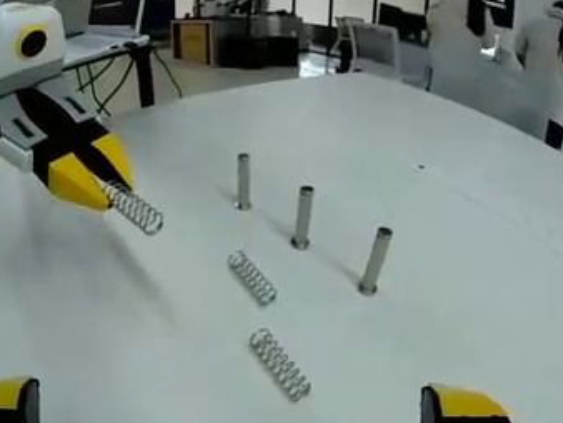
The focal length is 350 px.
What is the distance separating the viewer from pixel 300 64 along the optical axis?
200.10 inches

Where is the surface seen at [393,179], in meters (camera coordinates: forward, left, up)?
(0.456, -0.151, 0.044)

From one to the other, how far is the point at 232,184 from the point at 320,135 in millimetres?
218

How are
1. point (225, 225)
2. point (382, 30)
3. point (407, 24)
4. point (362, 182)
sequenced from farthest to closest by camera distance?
1. point (407, 24)
2. point (382, 30)
3. point (362, 182)
4. point (225, 225)

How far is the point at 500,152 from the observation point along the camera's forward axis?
628mm

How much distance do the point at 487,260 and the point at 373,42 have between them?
2.504 metres

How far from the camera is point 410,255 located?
0.323m

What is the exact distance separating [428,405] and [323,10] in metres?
6.512

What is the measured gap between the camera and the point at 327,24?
556.9 centimetres

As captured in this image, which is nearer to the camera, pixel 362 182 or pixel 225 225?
pixel 225 225

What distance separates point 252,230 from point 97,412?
213 mm

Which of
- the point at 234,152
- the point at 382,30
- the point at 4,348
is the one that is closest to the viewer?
the point at 4,348

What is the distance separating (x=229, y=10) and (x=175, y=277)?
5.747 meters

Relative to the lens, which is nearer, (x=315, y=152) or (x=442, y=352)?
(x=442, y=352)

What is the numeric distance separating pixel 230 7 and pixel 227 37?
0.735 metres

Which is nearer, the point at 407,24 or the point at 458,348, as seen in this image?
the point at 458,348

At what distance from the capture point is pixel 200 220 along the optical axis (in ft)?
1.124

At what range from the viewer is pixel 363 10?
207.71 inches

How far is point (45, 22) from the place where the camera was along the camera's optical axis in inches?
7.25

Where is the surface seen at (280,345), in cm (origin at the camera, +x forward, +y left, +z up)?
(22.8, -0.1, -9.0)

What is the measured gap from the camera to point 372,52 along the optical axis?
2.454 metres

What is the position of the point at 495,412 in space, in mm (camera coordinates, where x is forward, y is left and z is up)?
(80, -68, -57)

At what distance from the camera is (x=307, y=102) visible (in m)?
0.728
